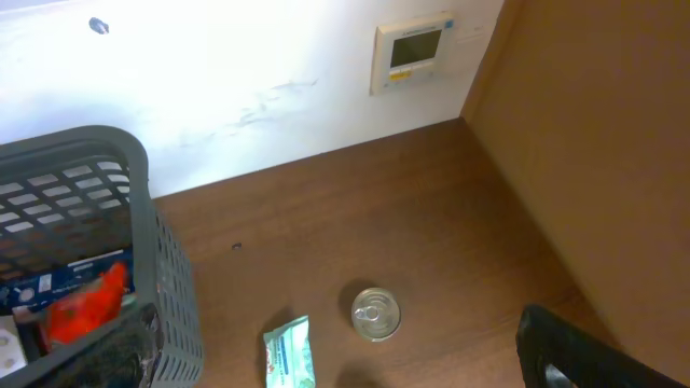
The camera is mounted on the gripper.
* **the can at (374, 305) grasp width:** 0.073 meters
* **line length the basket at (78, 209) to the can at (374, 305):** 0.424 meters
